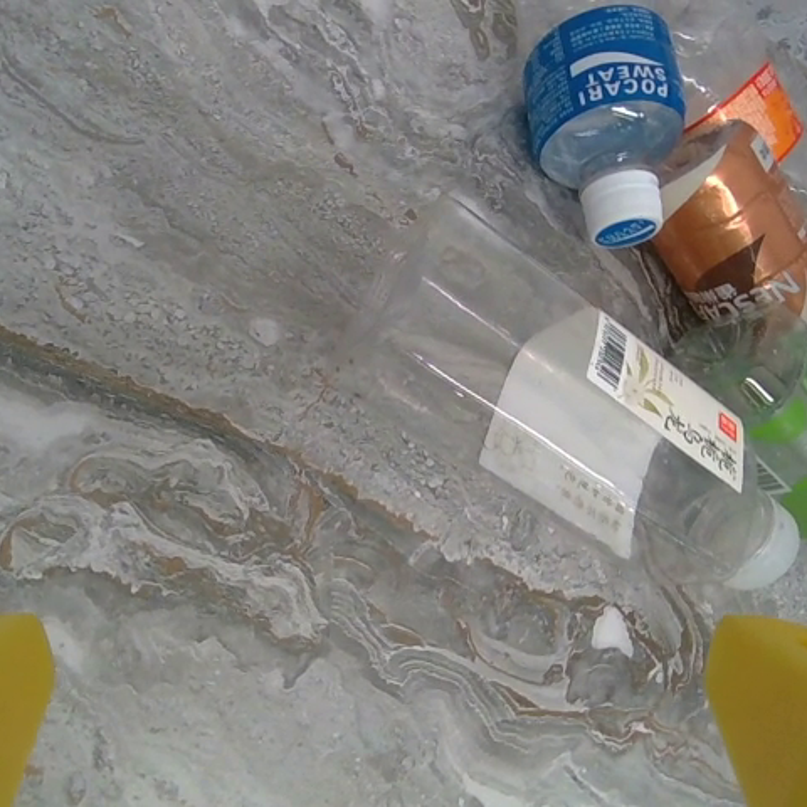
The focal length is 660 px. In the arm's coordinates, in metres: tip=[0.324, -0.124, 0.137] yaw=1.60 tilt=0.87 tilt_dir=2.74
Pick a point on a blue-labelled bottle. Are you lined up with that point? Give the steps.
Blue-labelled bottle: at (604, 93)
Going straight down, the gripper lands at: (199, 639)
Error right in the picture ≈ 0.131 m
Error up in the picture ≈ 0.205 m
Picture right, in the arm's axes = (cos(yaw), sin(yaw)) = (cos(1.60), sin(1.60)) = (-0.029, 1.000)
Picture up, in the arm's axes = (-sin(yaw), cos(yaw)) = (-1.000, -0.029)
Move = error right * picture right + error up * picture up = 0.131 * (-0.029, 1.000) + 0.205 * (-1.000, -0.029) = (-0.209, 0.125) m
Goal = tip + move = (0.324, -0.124) + (-0.209, 0.125) = (0.115, 0.001) m
Distance to move = sqrt((-0.209)^2 + 0.125^2) = 0.244 m
Lined up (within 0.02 m)? 0.244 >= 0.02, so no
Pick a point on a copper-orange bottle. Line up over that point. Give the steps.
Copper-orange bottle: at (732, 242)
Going straight down, the gripper lands at: (199, 639)
Error right in the picture ≈ 0.204 m
Error up in the picture ≈ 0.160 m
Picture right, in the arm's axes = (cos(yaw), sin(yaw)) = (cos(1.60), sin(1.60)) = (-0.029, 1.000)
Picture up, in the arm's axes = (-sin(yaw), cos(yaw)) = (-1.000, -0.029)
Move = error right * picture right + error up * picture up = 0.204 * (-0.029, 1.000) + 0.160 * (-1.000, -0.029) = (-0.166, 0.199) m
Goal = tip + move = (0.324, -0.124) + (-0.166, 0.199) = (0.158, 0.075) m
Distance to move = sqrt((-0.166)^2 + 0.199^2) = 0.259 m
Lined up before moving (within 0.02 m)? 0.259 >= 0.02, so no
